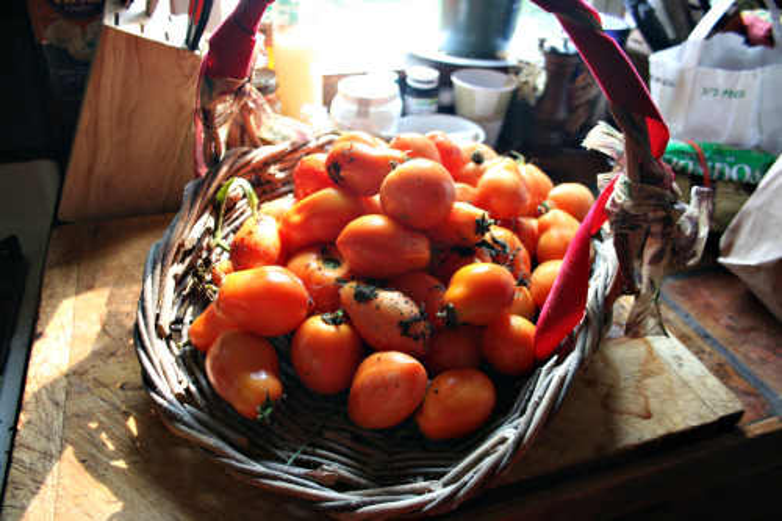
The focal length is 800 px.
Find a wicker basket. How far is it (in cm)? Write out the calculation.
Location: (318, 421)
Edges: (139, 299), (510, 463)
Span in pixels = √((510 - 139)² + (463 - 299)²) = 406 px
True span ≈ 28.3 cm
Distance = focal length × true span / span in pixels = 800 × 28.3 / 406 = 55.8 cm
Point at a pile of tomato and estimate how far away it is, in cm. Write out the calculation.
Location: (393, 282)
Edges: (199, 348), (593, 201)
Span in pixels = √((593 - 199)² + (348 - 201)²) = 421 px
True span ≈ 32.0 cm
Distance = focal length × true span / span in pixels = 800 × 32.0 / 421 = 60.8 cm
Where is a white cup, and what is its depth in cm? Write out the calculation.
Location: (484, 97)
Edges: (469, 69), (496, 141)
Span in pixels = √((496 - 469)² + (141 - 69)²) = 77 px
True span ≈ 9.4 cm
Distance = focal length × true span / span in pixels = 800 × 9.4 / 77 = 97.7 cm
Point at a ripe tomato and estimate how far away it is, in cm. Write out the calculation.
Location: (382, 247)
Edges: (337, 240), (429, 254)
Span in pixels = √((429 - 337)² + (254 - 240)²) = 93 px
True span ≈ 7.1 cm
Distance = focal length × true span / span in pixels = 800 × 7.1 / 93 = 61.1 cm
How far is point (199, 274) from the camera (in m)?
0.64
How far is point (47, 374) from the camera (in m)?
0.63
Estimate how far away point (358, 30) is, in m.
1.19
